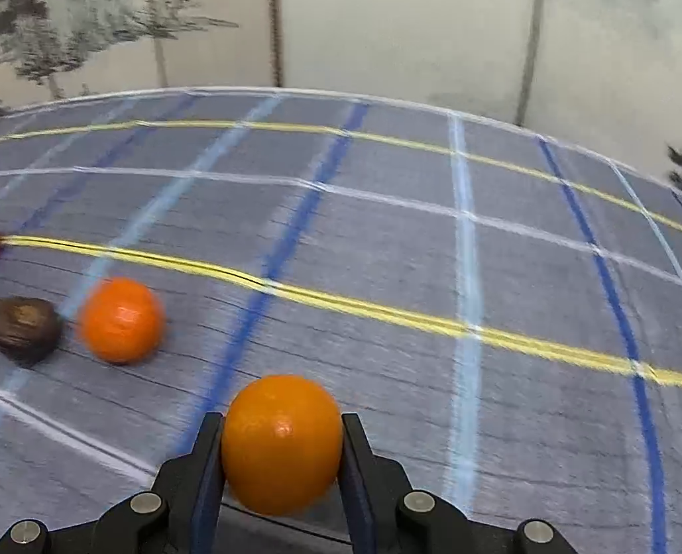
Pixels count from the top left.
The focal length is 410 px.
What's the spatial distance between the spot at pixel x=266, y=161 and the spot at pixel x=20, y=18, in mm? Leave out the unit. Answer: 1438
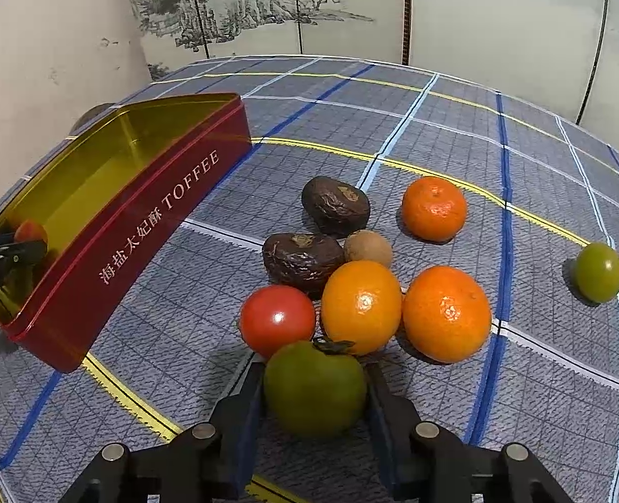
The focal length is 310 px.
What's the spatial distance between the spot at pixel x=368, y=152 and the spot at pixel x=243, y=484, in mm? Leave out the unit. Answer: 234
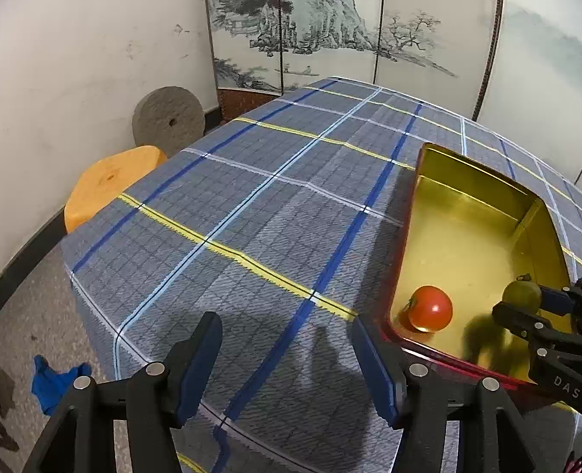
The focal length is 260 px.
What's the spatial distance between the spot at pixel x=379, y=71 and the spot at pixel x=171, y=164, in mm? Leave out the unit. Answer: 1041
